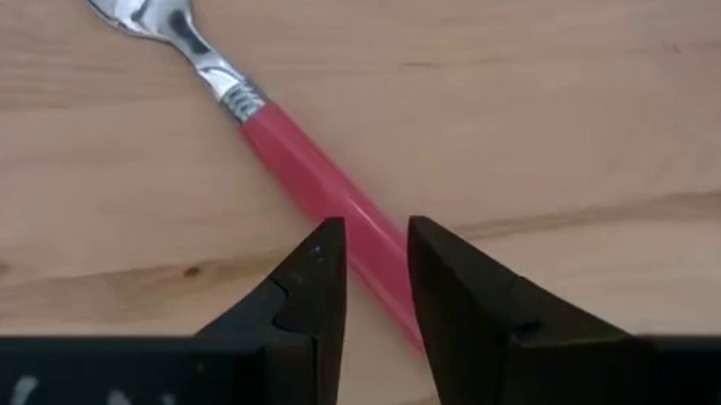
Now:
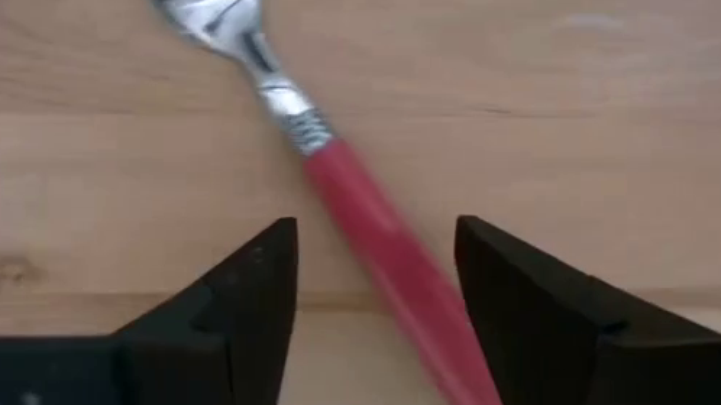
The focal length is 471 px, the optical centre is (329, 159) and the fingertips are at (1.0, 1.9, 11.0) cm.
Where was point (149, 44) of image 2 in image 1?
[87, 37]
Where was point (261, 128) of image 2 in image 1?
[201, 104]
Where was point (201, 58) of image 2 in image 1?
[136, 45]
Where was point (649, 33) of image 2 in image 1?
out of view
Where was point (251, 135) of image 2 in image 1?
[192, 112]
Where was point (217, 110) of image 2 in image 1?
[158, 93]
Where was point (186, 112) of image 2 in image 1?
[127, 97]
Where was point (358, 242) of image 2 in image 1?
[302, 199]
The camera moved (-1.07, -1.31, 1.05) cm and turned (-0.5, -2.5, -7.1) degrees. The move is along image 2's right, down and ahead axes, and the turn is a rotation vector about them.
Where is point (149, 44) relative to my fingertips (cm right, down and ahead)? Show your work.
Same point in image 1: (87, 37)
Lens distortion: small
Without the rotation = (87, 37) rotated by (0.5, 2.5, 7.1) degrees = (129, 8)
Parallax in y = 8 - 44 = -36 px
Pixels from centre = 8 - 159 = -151 px
Depth = (focal length * move down - pixels from centre * move ahead) / parallax = (471 * (-1.31) - (-151) * 1.05) / (-36) = (-617.01 - (-158.55)) / (-36) = -458.46 / (-36) = 12.7 cm
Right of the camera = (x - centre x) * depth / focal length = (149 - 329) * 12.7 / 471 = -4.9 cm
Down from the camera = (y - centre y) * depth / focal length = (44 - 159) * 12.7 / 471 = -3.1 cm
From the fingertips = (right, down, depth) - fingertips = (-4.9, -3.1, 12.7) - (1.0, 1.9, 11.0) = (-5.9, -5.0, 1.7) cm
Would the fingertips close on that exact spot? no
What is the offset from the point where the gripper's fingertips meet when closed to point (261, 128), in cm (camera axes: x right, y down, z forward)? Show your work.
Same point in image 1: (201, 104)
Lens distortion: small
Without the rotation = (201, 104) rotated by (0.5, 2.5, 7.1) degrees = (231, 86)
Parallax in y = 86 - 128 = -42 px
Pixels from centre = 86 - 159 = -73 px
Depth = (focal length * move down - pixels from centre * move ahead) / parallax = (471 * (-1.31) - (-73) * 1.05) / (-42) = (-617.01 - (-76.65)) / (-42) = -540.36 / (-42) = 12.9 cm
Right of the camera = (x - centre x) * depth / focal length = (261 - 329) * 12.9 / 471 = -1.9 cm
Down from the camera = (y - centre y) * depth / focal length = (128 - 159) * 12.9 / 471 = -0.8 cm
From the fingertips = (right, down, depth) - fingertips = (-1.9, -0.8, 12.9) - (1.0, 1.9, 11.0) = (-2.9, -2.7, 1.9) cm
Would the fingertips close on that exact spot? no
